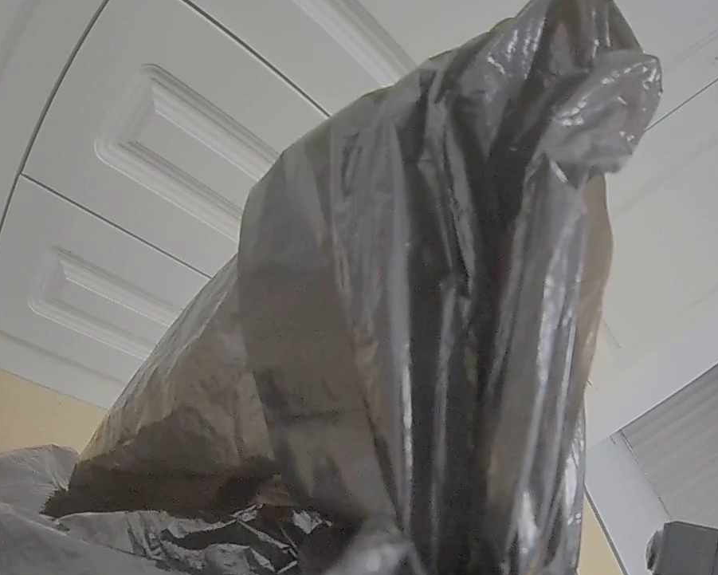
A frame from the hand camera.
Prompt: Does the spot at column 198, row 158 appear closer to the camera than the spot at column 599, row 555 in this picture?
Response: yes

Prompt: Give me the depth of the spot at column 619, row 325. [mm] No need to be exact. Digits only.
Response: 546

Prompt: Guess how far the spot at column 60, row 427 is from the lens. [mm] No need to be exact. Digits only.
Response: 435

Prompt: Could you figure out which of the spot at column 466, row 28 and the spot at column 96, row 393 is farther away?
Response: spot at column 96, row 393

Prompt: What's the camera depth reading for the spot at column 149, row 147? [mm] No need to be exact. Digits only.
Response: 324

